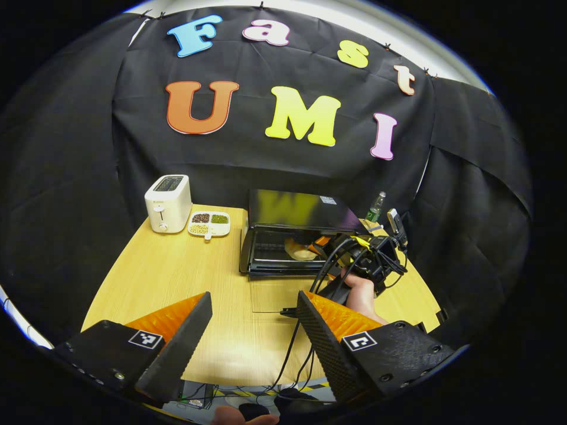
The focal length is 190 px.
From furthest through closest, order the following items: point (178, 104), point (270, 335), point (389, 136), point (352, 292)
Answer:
point (389, 136)
point (178, 104)
point (270, 335)
point (352, 292)

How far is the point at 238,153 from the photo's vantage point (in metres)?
0.730

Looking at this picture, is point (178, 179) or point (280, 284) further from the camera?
point (178, 179)

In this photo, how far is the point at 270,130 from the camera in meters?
0.712

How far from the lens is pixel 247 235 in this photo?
1.298 ft

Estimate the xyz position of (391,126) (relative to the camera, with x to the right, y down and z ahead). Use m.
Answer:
(0.584, -0.510, 0.769)

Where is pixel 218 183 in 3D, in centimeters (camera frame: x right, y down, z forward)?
(-27.6, -14.5, 77.0)

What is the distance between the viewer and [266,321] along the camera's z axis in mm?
365

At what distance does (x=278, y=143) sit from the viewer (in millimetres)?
749

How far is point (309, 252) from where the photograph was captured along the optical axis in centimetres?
47.9

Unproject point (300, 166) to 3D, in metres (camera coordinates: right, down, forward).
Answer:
(0.079, -0.232, 0.823)

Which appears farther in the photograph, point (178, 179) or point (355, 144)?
point (355, 144)

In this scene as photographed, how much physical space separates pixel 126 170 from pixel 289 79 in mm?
839

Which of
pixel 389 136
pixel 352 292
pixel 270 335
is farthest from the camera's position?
pixel 389 136

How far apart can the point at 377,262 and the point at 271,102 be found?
73.5 centimetres

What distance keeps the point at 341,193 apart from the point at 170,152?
826mm

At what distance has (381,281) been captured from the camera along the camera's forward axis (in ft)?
0.909

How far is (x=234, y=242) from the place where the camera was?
0.586 metres

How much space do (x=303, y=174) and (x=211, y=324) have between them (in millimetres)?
747

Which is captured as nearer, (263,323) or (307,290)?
(263,323)

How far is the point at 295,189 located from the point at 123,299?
813 millimetres

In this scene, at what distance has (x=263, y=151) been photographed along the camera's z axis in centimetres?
75.3

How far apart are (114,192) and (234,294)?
71.9 cm
